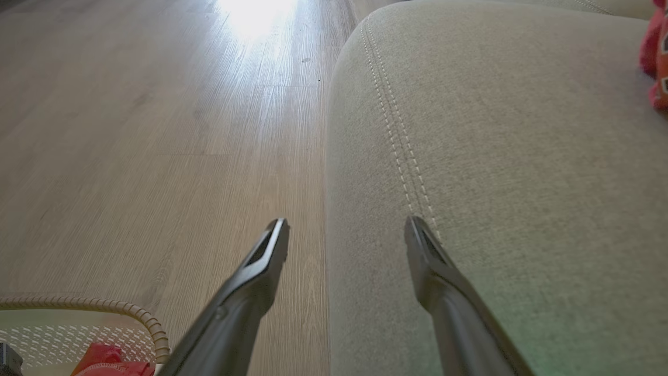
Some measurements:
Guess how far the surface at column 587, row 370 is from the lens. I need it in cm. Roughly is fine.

Depth: 8 cm.

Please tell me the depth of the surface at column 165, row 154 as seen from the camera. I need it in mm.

636 mm or so.

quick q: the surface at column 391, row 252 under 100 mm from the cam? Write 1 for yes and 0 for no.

0

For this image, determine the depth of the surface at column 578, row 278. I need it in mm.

Around 91 mm.

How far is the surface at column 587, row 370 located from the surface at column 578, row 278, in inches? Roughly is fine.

About 1 in.

